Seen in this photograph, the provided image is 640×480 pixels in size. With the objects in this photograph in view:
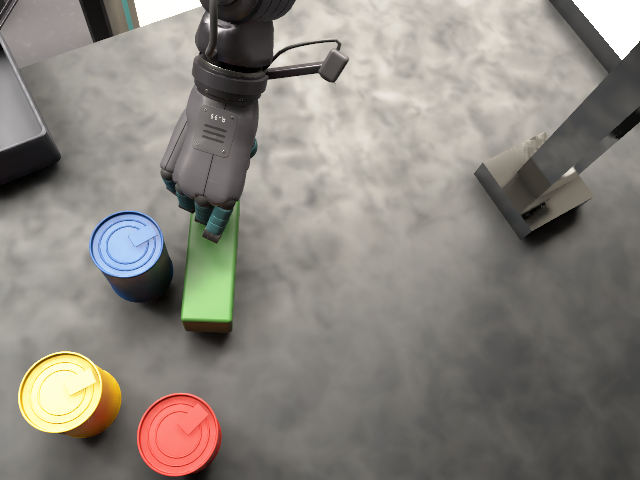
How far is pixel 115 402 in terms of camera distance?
561 mm

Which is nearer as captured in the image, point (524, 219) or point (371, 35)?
point (524, 219)

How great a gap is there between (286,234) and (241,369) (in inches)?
6.28

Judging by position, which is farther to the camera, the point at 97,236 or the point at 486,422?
the point at 486,422

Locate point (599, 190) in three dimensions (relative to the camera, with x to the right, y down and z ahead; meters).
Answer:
(0.356, -0.063, 0.746)

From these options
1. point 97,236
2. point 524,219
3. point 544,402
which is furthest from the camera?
point 524,219

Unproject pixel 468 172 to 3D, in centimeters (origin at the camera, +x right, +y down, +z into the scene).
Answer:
(18.5, -8.4, 73.1)

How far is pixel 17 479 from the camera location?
0.548m

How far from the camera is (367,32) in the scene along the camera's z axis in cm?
79.0

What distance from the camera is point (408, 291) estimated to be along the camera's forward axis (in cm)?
66.5

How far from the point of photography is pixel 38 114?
62.0 centimetres

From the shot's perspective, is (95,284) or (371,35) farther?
(371,35)

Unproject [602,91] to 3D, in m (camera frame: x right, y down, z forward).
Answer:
(0.261, -0.137, 0.542)

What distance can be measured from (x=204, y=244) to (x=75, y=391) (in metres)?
0.184

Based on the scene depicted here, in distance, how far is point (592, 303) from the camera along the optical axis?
0.688 meters

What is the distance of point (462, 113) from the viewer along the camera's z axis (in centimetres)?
76.2

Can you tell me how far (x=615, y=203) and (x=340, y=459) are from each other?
46.9 centimetres

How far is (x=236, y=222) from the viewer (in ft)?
2.020

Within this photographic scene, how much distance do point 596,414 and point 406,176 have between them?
0.342m

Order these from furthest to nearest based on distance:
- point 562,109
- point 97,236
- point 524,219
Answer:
point 562,109
point 524,219
point 97,236

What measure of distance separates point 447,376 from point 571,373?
0.144 m

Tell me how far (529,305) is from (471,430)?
0.529ft

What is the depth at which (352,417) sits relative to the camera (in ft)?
1.991
